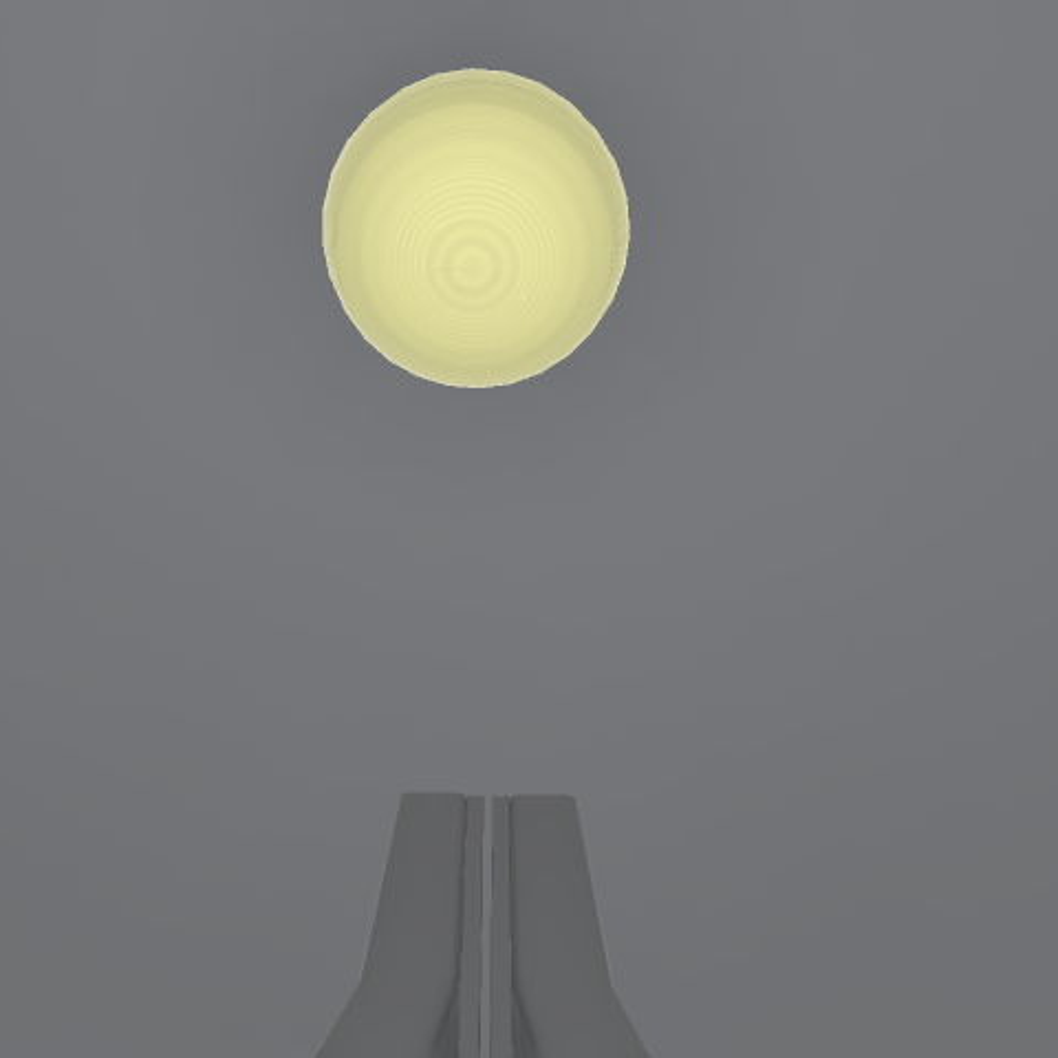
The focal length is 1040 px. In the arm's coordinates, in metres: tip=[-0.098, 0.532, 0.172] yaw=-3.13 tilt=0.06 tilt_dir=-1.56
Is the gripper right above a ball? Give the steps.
Ball: at (474, 228)
Spot straight below the gripper: (491, 571)
Gap right in the picture ≈ -0.002 m
Gap up in the picture ≈ 0.070 m
Picture right, in the arm's axes = (cos(yaw), sin(yaw)) = (cos(-3.13), sin(-3.13)) = (-1.000, -0.012)
Picture up, in the arm's axes = (-sin(yaw), cos(yaw)) = (0.012, -1.000)
Move = gap right · picture right + gap up · picture up = -0.002 · (-1.000, -0.012) + 0.070 · (0.012, -1.000) = (0.003, -0.070) m
Target = tip + move = (-0.098, 0.532) + (0.003, -0.070) = (-0.095, 0.462) m
Length of the move = √(0.003² + (-0.070)²) = 0.070 m
Lined up (within 0.02 m)? 0.070 ≥ 0.02, so no
